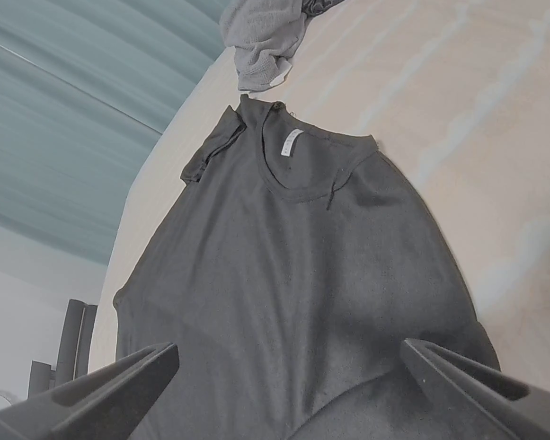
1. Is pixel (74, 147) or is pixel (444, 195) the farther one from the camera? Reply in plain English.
Pixel (74, 147) is the more distant one.
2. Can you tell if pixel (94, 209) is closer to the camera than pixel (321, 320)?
no
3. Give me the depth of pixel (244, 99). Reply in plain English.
13.2 inches from the camera.
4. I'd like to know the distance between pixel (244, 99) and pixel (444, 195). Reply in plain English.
The distance is about 12.0 inches.
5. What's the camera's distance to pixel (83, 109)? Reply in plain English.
About 49.7 inches.
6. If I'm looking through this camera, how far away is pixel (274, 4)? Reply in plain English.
I'd estimate 13.5 inches.
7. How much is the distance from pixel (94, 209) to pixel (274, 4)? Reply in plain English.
The distance is about 84.2 inches.
